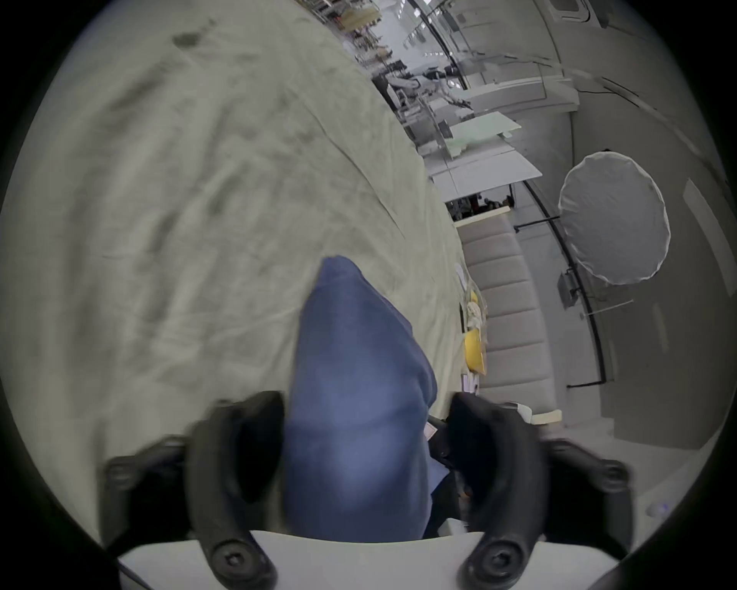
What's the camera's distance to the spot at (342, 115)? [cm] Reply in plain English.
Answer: The depth is 23.5 centimetres.
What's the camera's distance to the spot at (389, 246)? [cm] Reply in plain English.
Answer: The depth is 26.0 centimetres.
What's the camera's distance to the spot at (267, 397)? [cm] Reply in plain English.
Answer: The depth is 8.5 centimetres.
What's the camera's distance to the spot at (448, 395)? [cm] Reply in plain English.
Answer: The depth is 37.6 centimetres.
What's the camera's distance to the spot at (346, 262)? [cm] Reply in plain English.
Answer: The depth is 16.2 centimetres.
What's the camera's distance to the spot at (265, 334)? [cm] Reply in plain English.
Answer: The depth is 9.9 centimetres.
